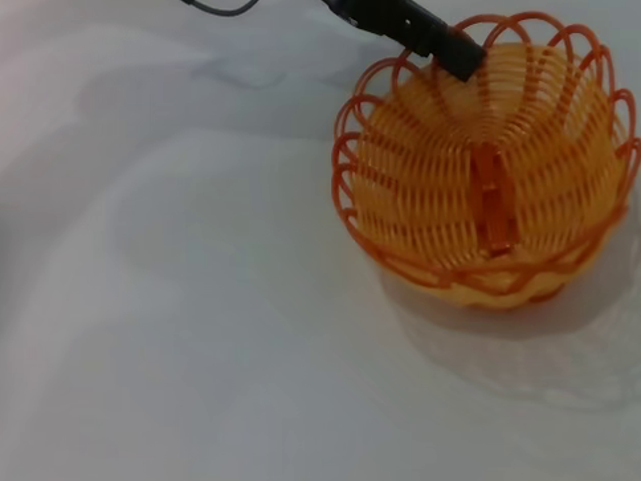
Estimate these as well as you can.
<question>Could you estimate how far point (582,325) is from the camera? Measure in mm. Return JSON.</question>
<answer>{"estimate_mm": 313}</answer>
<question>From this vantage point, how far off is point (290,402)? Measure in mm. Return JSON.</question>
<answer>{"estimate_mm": 305}</answer>
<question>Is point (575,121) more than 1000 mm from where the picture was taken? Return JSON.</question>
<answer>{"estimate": false}</answer>
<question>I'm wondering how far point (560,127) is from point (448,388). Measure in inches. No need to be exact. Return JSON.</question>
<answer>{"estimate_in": 6}</answer>
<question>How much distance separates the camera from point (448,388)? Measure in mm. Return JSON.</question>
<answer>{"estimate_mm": 300}</answer>
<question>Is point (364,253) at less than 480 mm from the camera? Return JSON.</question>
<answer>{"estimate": true}</answer>
